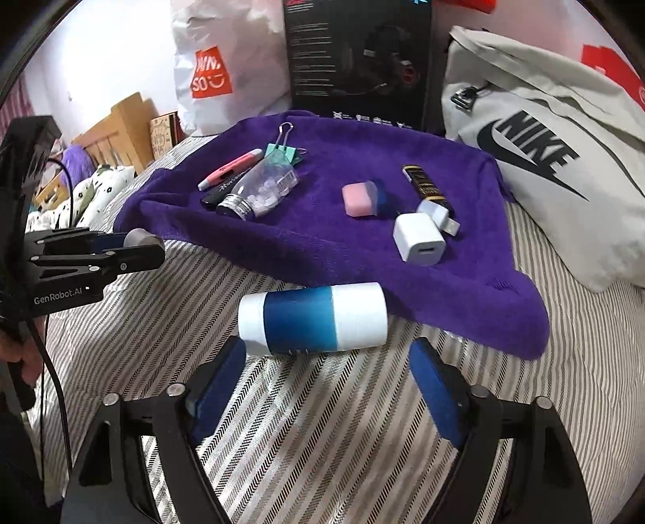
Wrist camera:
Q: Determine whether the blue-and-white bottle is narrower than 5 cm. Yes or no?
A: Yes.
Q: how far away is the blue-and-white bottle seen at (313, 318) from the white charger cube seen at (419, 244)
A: It's about 8.3 cm.
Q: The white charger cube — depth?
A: The depth is 14.9 cm.
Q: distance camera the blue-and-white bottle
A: Estimated at 11.8 cm.
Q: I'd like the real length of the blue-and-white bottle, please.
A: Maybe 7.5 cm.
